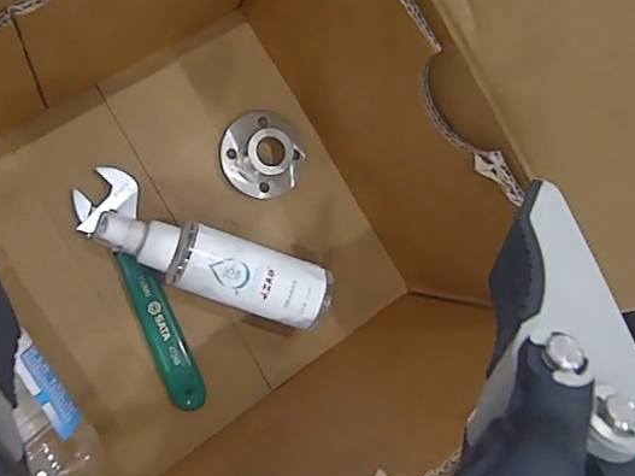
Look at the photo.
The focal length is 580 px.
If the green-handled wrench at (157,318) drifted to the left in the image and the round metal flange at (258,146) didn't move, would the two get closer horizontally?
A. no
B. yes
A

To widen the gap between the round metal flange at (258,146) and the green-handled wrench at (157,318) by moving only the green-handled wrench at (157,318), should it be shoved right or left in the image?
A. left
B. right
A

